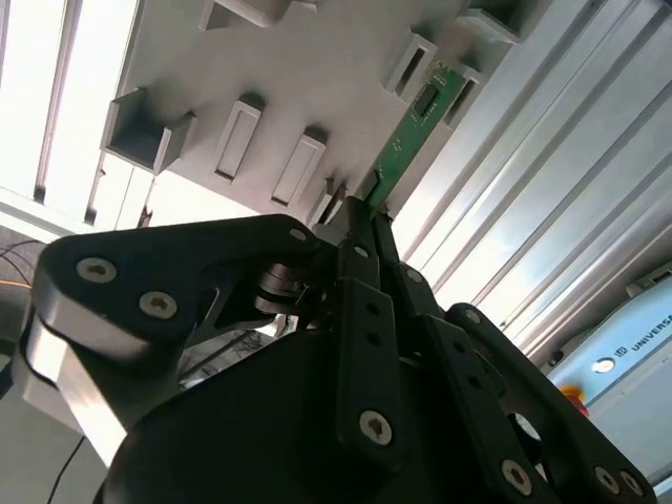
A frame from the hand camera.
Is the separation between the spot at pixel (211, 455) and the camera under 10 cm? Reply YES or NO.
YES
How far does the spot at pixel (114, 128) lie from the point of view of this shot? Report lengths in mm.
255 mm
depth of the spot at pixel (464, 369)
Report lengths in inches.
3.5 in
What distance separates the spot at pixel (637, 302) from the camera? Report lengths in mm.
319 mm
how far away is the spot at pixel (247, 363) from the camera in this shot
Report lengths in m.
0.076 m
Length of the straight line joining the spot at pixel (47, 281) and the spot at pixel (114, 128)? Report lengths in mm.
220 mm
